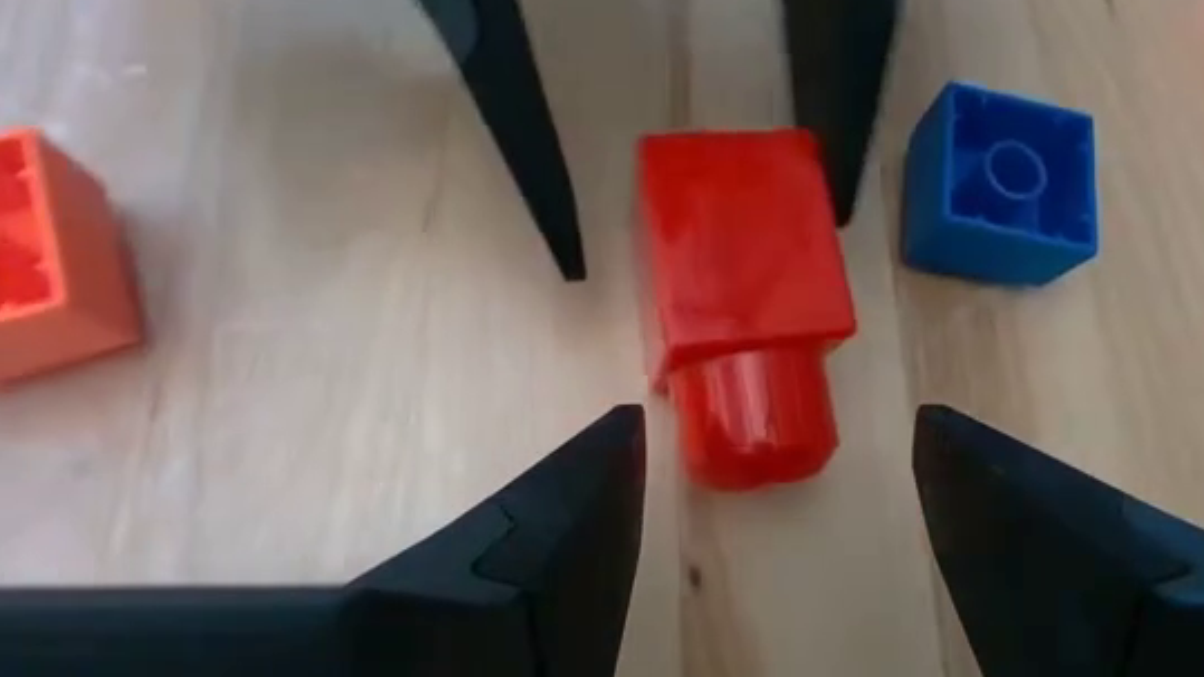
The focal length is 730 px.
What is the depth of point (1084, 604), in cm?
6.3
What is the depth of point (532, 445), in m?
0.130
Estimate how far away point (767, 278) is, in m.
0.113
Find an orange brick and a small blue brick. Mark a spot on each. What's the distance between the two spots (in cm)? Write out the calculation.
Orange brick: pixel (50, 249), depth ≈ 10.7 cm
Small blue brick: pixel (1001, 177), depth ≈ 14.7 cm
Gap across the image ≈ 15.9 cm
Depth gap = 14.7 − 10.7 = 4.0 cm
Total distance = √(gap across the image² + depth gap²) = √(15.9² + 4.0²) = 16.4 cm
